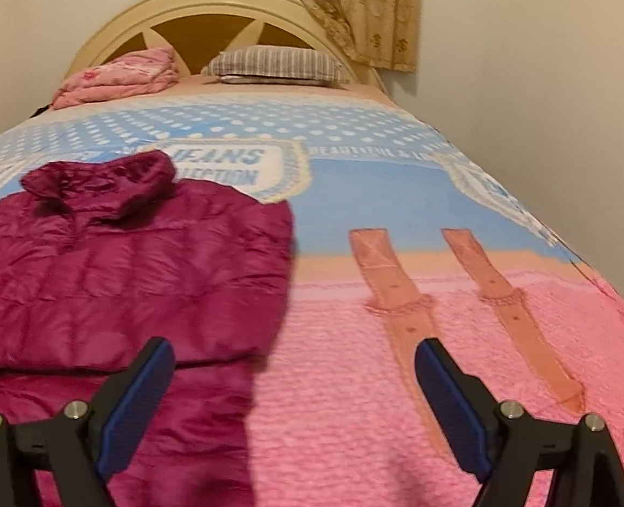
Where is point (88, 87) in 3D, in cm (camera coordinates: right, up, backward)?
(-96.5, 73.1, -107.2)

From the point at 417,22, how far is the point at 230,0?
1.006 meters

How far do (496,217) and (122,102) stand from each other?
1256 mm

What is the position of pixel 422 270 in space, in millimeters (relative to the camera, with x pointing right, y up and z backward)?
(115, -18, -329)

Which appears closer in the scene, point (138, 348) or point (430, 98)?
point (138, 348)

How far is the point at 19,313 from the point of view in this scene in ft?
0.615

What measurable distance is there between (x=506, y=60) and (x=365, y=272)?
1736mm

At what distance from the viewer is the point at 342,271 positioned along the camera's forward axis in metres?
0.322

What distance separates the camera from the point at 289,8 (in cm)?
135.6

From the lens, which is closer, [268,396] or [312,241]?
[268,396]

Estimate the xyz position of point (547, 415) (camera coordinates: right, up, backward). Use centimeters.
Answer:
(18.4, -12.3, -18.5)

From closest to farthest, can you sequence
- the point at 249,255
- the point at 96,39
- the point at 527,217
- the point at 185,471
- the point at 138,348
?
the point at 185,471, the point at 138,348, the point at 249,255, the point at 527,217, the point at 96,39

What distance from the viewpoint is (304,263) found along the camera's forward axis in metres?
0.328

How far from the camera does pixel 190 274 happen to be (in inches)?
10.10

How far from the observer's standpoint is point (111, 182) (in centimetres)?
39.4

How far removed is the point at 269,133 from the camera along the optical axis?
0.666m

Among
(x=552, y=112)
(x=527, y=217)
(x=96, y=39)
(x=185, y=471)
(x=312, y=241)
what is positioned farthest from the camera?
(x=96, y=39)

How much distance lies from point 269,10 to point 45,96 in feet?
4.944

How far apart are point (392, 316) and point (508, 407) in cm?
20.4

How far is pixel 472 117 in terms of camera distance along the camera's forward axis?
5.842ft

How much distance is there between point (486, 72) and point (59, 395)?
2.132 meters

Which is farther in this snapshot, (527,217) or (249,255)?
(527,217)

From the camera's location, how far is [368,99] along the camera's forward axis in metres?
1.156
